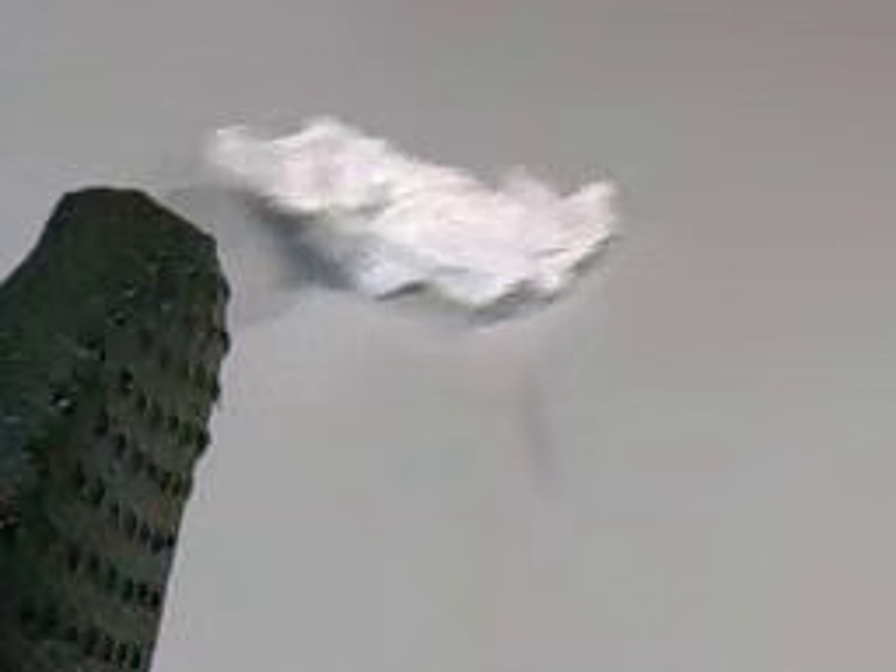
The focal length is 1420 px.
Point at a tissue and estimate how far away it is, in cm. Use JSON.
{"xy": [418, 211], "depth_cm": 33.0}
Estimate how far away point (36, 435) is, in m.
0.069
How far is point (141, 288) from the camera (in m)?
0.086
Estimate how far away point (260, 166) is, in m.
0.330
